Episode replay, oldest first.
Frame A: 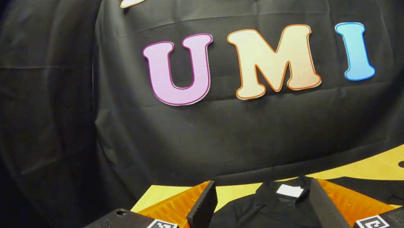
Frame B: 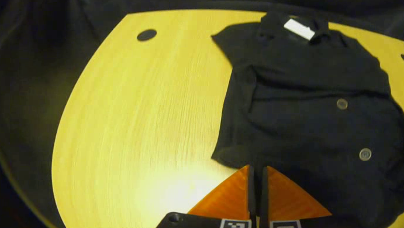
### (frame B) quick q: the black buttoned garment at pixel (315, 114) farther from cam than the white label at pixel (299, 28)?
No.

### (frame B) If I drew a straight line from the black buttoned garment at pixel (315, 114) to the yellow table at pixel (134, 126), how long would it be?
286 mm.

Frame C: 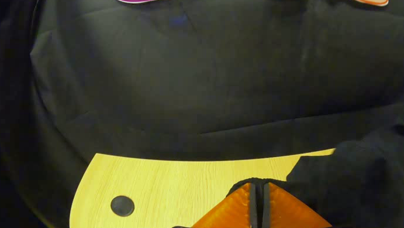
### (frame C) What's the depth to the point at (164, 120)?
478 mm.

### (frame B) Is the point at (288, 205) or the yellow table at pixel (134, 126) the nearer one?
The point at (288, 205).

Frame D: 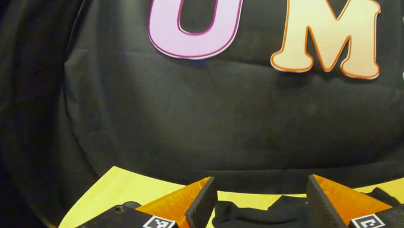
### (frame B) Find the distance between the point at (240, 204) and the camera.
92 mm.

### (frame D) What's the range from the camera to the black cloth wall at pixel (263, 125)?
478 mm.

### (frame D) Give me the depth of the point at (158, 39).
479 mm.

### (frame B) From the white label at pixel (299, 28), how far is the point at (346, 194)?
428 mm.

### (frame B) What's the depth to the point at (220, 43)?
362 mm.

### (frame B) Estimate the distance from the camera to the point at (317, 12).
521 mm.

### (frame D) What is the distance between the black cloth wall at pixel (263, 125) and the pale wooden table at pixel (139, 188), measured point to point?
377 mm.

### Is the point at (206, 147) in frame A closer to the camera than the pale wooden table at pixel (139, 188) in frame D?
No.

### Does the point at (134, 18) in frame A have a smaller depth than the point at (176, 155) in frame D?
No.

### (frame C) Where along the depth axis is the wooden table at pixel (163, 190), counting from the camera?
286 mm.

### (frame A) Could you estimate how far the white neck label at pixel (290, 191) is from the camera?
451 mm.

